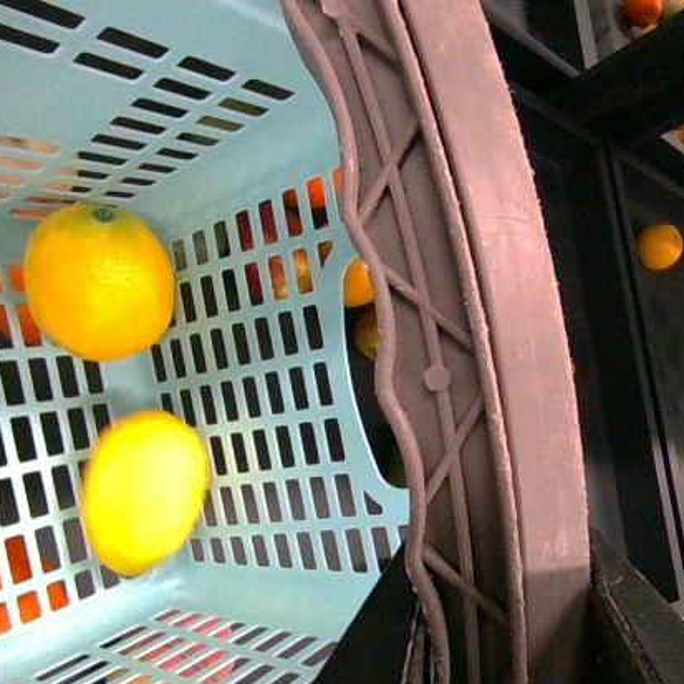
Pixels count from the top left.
So how far is the lemon at (143, 492) from the grey basket handle at (484, 431)? (Unit: m) Tell me briefly.

About 0.270m, straight-line.

How far does the camera sit from the light-blue basket at (14, 100)? (Unit: m) Tell me briefly.

Close to 0.228m.

If I'm looking through this camera, how far away is the grey basket handle at (484, 431)? (Unit: m) Tell me briefly.

I'd say 0.081m.

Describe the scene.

A pale blue basket with slotted sides holds two round yellow-orange fruits, and a thick grey-brown handle arches across the view. Behind it are dark trays or shelves with more orange fruit, and other colourful items show through the basket's slots.

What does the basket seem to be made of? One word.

Plastic

Give your best guess for how wide the lemon at (143, 492) is. (Unit: m) Tell me briefly.

My estimate is 0.060m.

